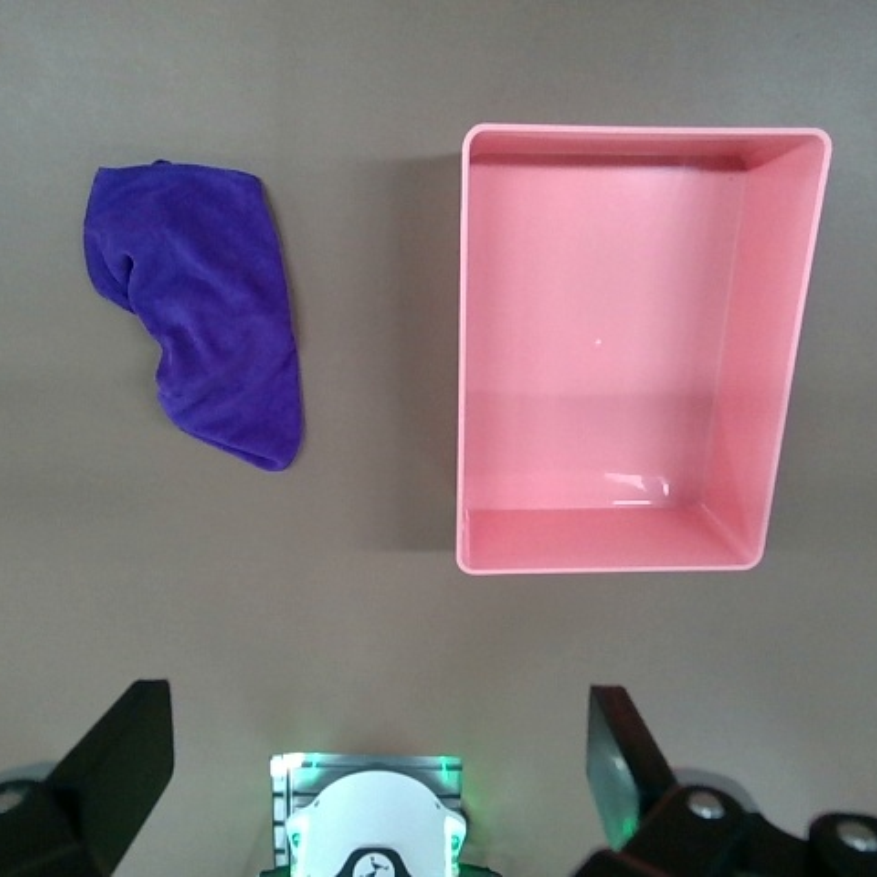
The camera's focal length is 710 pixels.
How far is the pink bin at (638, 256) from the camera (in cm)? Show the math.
Actual size ~ 25.1 cm
Edges: (461, 348), (795, 354)
Size in the image = sqrt((795 - 461)**2 + (354 - 348)**2) = 334 px
Depth = focal length * actual size / size in the image = 710 * 25.1 / 334 = 53.4 cm
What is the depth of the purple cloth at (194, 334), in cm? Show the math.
Actual size ~ 22.0 cm
Edges: (170, 162), (210, 443)
Size in the image = sqrt((210 - 170)**2 + (443 - 162)**2) = 284 px
Depth = focal length * actual size / size in the image = 710 * 22.0 / 284 = 55.0 cm
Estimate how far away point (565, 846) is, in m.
0.78
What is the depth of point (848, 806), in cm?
77.2
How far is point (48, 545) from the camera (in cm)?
63.8
